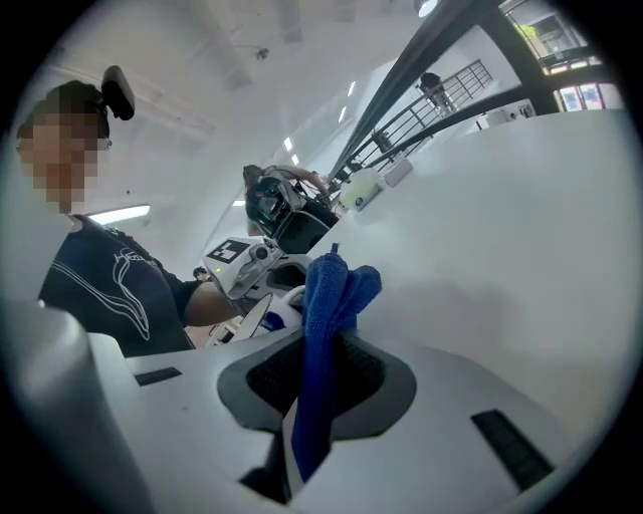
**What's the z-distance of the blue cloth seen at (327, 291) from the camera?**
The depth of the blue cloth seen at (327, 291) is 9.5 cm.

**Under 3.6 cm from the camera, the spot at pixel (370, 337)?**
No.

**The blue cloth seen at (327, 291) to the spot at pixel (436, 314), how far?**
Taking depth into account, the blue cloth seen at (327, 291) and the spot at pixel (436, 314) are 9.6 cm apart.

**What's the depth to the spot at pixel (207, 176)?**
Seen from the camera, the spot at pixel (207, 176) lies at a depth of 257.4 cm.

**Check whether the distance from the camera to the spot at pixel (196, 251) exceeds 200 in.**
No.

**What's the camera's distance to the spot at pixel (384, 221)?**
From the lens, the spot at pixel (384, 221) is about 28.8 cm away.

